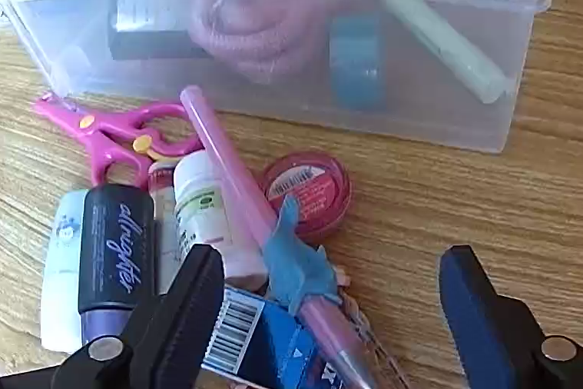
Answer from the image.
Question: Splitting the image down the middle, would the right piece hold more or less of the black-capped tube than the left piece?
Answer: Less.

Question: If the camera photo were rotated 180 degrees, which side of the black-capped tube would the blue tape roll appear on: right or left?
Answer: Left.

